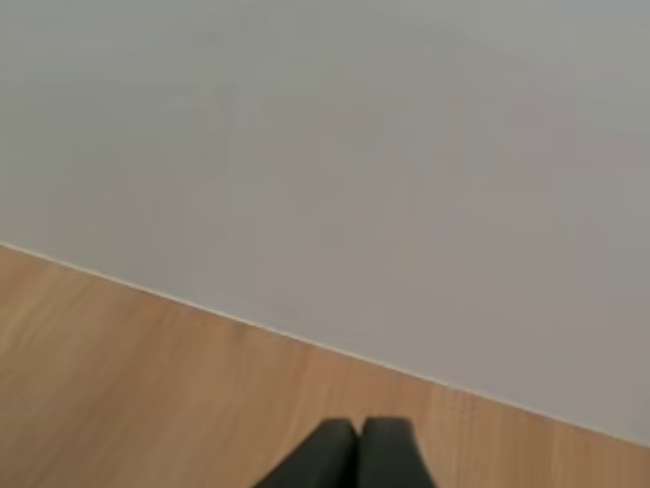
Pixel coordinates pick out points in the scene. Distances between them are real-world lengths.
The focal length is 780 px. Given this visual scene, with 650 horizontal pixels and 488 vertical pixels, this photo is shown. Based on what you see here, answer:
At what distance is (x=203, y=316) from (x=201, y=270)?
32 mm

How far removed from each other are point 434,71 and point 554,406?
24.1 cm

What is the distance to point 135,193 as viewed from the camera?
1.655 feet

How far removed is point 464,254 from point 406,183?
2.24 inches

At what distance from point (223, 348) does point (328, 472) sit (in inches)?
16.60

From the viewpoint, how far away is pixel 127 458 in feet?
1.397

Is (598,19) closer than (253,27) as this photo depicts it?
Yes

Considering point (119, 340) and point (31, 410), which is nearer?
point (31, 410)

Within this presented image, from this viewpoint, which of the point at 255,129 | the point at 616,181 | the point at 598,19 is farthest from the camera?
the point at 255,129

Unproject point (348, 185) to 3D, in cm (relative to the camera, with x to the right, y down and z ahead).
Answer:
(1.5, -3.4, 46.3)

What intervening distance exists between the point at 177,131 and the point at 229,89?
0.045m

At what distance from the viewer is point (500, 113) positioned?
417 millimetres

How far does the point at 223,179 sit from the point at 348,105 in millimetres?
94

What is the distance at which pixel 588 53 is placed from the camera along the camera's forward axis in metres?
0.389

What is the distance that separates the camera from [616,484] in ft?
1.539

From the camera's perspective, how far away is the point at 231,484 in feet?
1.389

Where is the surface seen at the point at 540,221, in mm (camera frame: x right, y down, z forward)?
(126, -13, 443)

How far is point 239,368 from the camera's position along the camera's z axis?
498mm

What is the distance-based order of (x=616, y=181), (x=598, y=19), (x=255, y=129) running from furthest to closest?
(x=255, y=129) → (x=616, y=181) → (x=598, y=19)

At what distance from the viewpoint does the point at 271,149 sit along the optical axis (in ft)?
1.522

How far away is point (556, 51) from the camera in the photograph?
0.393 meters

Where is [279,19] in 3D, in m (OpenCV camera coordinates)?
(-0.023, -0.120, 0.423)

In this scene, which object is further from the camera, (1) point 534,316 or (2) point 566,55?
(1) point 534,316
